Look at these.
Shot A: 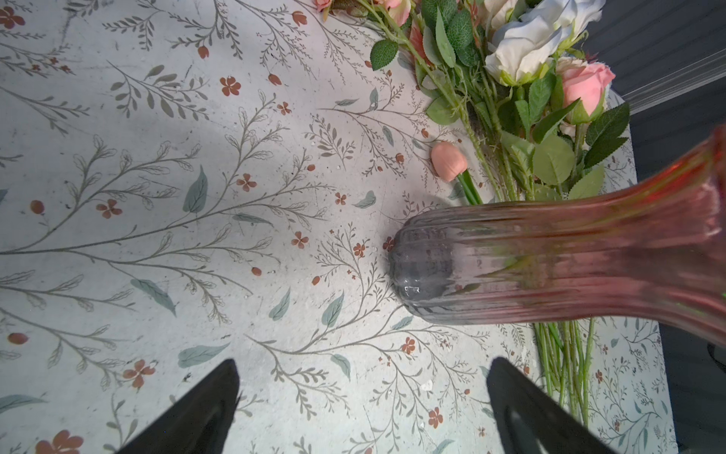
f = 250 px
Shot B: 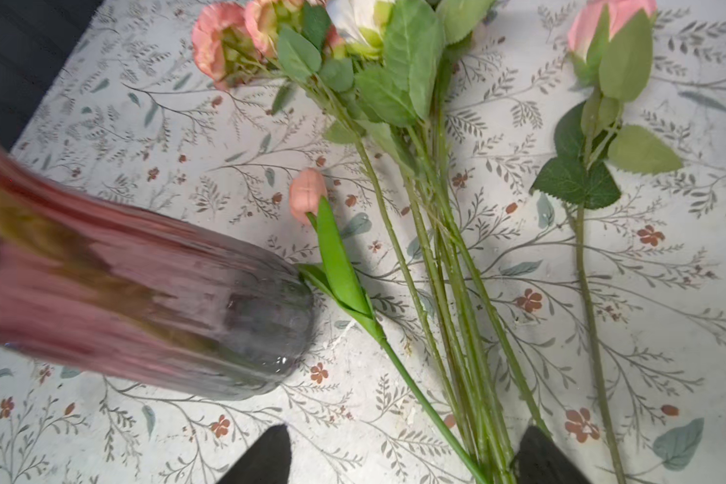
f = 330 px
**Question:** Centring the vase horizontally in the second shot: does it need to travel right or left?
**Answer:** Right

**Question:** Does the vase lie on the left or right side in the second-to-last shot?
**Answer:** Right

